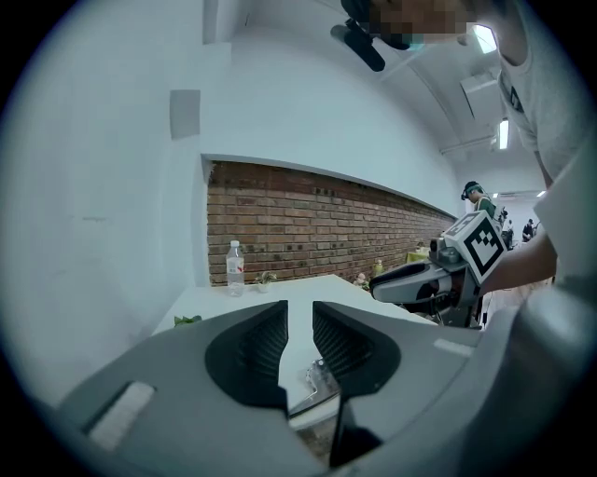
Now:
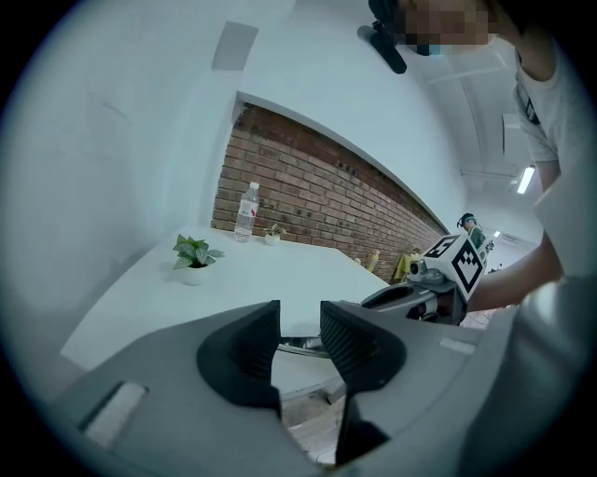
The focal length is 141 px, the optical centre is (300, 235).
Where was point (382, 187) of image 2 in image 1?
[366, 197]
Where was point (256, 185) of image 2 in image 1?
[236, 243]
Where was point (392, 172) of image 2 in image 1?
[370, 181]
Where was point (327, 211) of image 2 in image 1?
[317, 238]
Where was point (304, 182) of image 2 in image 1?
[287, 218]
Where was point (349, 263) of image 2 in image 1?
[346, 286]
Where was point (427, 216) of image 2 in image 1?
[421, 207]
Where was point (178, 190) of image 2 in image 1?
[171, 259]
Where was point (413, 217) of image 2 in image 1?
[407, 213]
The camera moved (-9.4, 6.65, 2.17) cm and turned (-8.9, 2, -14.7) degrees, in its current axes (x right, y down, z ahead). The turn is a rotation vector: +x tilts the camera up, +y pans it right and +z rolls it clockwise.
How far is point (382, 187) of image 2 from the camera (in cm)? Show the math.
Match in image 1: (366, 197)
Lens distortion: too large to triangulate
Estimated depth ~ 112.8 cm
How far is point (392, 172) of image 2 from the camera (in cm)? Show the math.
Match in image 1: (370, 181)
Lens distortion: too large to triangulate
Estimated depth ~ 94.9 cm
